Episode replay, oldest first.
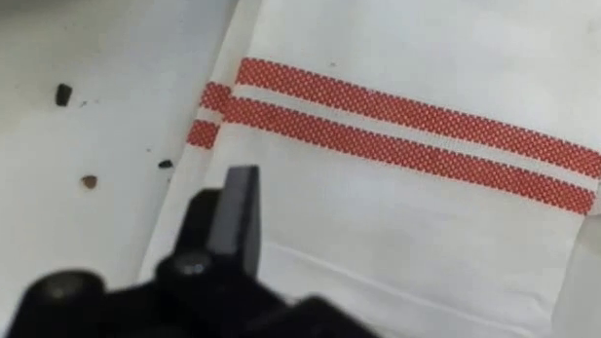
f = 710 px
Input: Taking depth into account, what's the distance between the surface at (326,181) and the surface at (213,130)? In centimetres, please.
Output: 4
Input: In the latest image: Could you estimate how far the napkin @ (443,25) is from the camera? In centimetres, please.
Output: 25
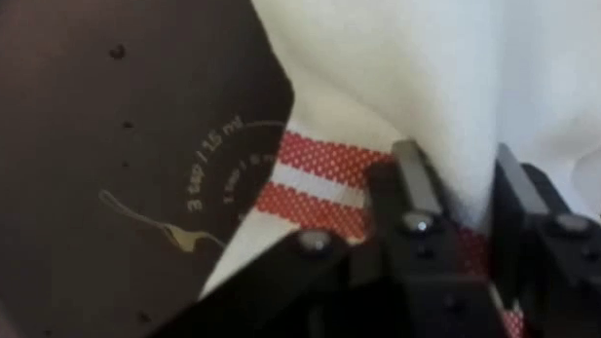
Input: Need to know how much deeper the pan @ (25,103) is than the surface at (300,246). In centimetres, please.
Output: 15
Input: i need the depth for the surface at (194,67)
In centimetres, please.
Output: 26
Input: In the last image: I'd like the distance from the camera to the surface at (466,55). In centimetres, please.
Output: 14
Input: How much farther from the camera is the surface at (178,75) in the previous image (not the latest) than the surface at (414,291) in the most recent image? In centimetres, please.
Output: 16
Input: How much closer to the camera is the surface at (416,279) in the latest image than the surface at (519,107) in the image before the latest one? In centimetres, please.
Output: 14
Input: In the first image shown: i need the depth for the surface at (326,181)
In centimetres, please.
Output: 26
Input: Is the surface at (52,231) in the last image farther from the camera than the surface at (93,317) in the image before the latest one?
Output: yep
